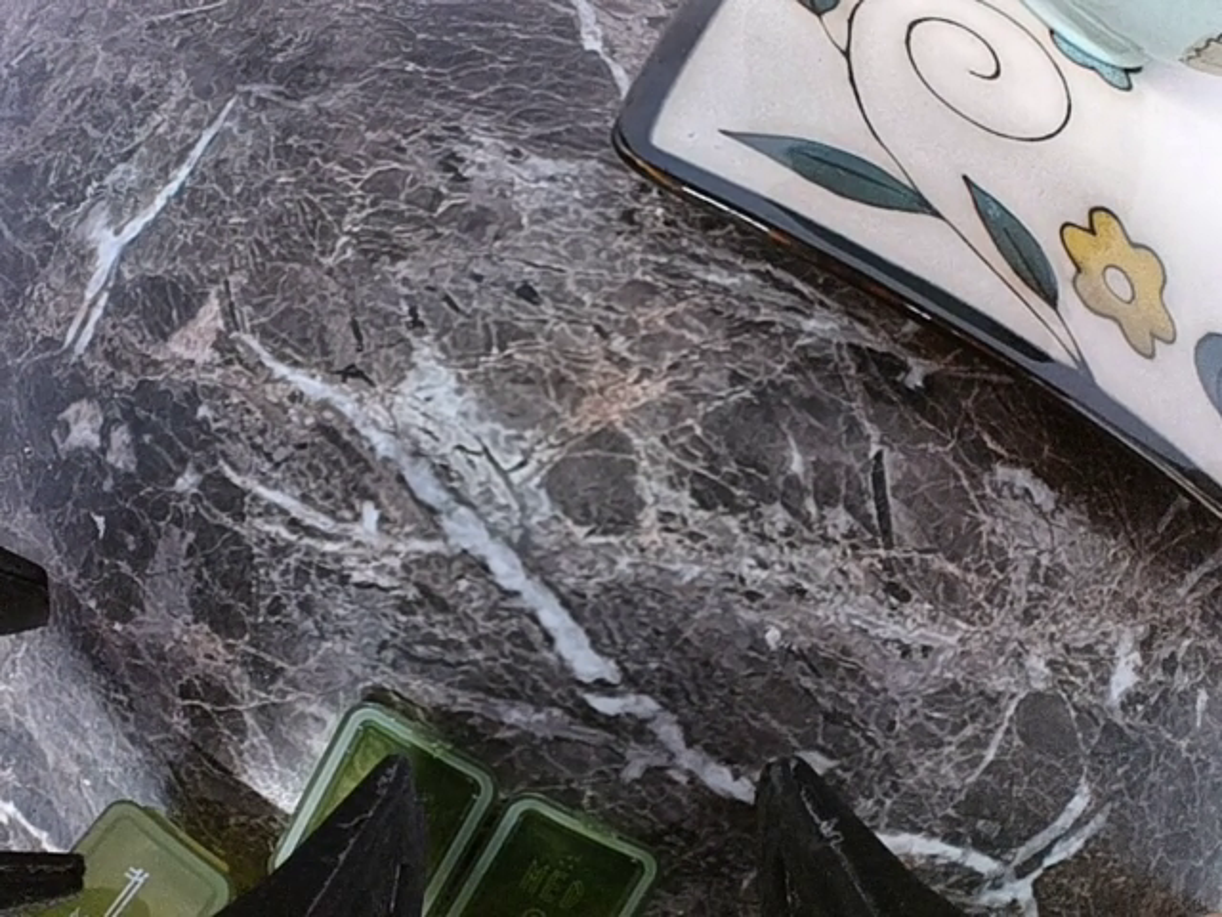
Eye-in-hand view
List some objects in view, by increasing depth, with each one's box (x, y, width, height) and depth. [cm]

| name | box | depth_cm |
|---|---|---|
| green plastic container | [38, 802, 193, 115] | 7.6 |
| green plastic container | [449, 797, 208, 120] | 9.6 |
| green plastic container | [273, 705, 223, 208] | 9.8 |
| white floral tray | [617, 0, 605, 508] | 10.3 |

